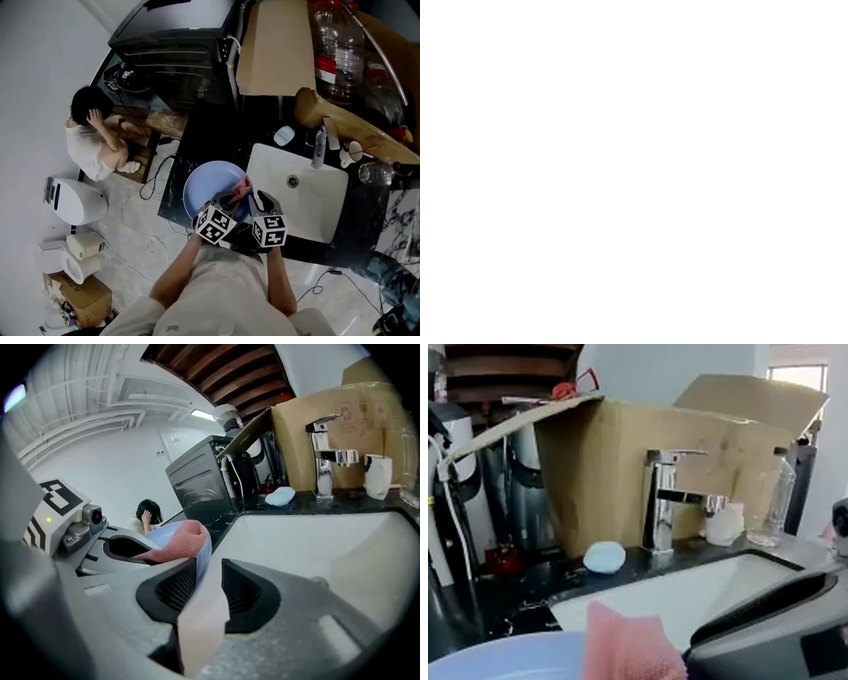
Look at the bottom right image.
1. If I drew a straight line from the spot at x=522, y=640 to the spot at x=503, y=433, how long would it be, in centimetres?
26.4 cm
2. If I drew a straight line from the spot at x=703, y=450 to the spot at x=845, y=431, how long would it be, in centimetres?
135.9 cm
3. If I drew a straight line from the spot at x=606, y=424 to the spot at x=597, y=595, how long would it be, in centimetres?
26.9 cm
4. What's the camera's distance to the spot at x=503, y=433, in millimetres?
295 mm
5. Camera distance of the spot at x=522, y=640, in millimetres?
130 mm
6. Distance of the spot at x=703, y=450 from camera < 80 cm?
Yep
